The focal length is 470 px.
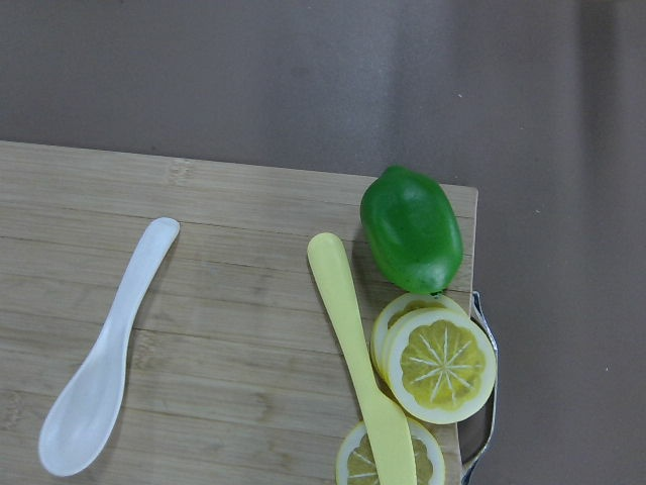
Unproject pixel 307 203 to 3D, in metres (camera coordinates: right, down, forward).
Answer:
(-0.011, -0.023, 0.291)

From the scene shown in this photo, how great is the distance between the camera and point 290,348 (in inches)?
10.79

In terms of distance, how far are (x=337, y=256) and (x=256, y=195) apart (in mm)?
66

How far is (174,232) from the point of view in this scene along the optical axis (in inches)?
11.16

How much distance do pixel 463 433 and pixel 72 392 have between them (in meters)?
0.225

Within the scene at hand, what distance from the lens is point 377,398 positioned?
0.257 metres

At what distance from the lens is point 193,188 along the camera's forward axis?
11.67 inches

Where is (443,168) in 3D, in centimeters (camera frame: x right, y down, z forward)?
(7.9, -4.8, 30.7)

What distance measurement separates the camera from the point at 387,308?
0.269m

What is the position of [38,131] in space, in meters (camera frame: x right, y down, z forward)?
(-0.199, -0.076, 0.324)

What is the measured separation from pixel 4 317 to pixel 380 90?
281 millimetres

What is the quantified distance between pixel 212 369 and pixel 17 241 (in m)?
0.150

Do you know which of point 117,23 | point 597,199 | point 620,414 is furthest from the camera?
point 117,23

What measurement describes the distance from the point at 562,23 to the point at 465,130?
107 millimetres

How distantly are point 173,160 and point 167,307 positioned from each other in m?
0.094

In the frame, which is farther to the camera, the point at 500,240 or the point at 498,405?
the point at 500,240

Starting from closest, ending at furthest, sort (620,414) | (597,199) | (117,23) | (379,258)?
1. (379,258)
2. (620,414)
3. (597,199)
4. (117,23)

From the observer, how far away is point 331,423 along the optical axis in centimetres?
26.5

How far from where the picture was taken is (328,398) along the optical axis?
0.267m

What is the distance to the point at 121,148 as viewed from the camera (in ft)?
1.049

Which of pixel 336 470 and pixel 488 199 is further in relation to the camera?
pixel 488 199

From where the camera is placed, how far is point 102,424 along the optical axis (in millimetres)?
258

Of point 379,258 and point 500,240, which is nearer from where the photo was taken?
point 379,258
